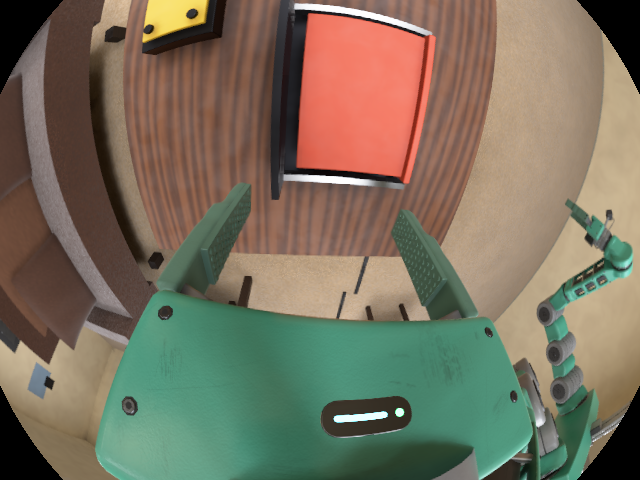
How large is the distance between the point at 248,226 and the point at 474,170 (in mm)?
1481

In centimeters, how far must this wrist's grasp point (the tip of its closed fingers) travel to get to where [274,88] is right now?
15.4

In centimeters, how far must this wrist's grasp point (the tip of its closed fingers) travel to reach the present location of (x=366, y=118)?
16.6

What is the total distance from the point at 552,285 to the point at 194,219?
157.78 inches

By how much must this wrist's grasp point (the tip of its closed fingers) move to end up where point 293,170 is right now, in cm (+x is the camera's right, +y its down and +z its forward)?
(-4.7, -9.1, 18.3)

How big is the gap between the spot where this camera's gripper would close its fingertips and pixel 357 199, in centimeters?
25.2

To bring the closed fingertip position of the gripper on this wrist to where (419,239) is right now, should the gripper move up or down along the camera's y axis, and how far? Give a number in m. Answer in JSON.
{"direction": "down", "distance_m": 0.021}

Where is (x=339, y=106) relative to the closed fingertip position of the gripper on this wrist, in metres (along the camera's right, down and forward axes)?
(0.019, -0.141, 0.077)

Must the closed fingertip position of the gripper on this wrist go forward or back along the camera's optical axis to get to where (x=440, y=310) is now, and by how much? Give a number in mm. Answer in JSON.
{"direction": "back", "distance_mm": 55}

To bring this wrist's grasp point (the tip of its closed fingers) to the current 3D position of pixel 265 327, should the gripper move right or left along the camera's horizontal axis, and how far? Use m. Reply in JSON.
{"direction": "left", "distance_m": 0.017}

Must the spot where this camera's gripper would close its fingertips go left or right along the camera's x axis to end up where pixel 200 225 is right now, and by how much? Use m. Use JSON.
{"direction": "left", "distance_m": 0.059}

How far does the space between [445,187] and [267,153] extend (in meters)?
0.348

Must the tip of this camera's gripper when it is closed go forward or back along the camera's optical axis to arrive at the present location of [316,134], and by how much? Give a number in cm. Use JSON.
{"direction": "forward", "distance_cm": 9.7}

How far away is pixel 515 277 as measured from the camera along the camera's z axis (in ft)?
6.603

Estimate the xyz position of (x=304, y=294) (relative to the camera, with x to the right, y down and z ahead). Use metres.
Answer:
(-0.131, 0.460, 1.746)

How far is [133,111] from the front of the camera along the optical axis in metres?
0.228

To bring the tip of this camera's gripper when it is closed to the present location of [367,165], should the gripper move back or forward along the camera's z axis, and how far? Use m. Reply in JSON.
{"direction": "forward", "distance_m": 0.126}

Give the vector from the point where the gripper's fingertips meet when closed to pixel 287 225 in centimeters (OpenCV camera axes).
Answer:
(-6.7, -0.7, 26.2)

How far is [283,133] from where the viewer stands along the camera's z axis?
0.257 m

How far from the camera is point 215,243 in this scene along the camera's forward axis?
8.5 centimetres
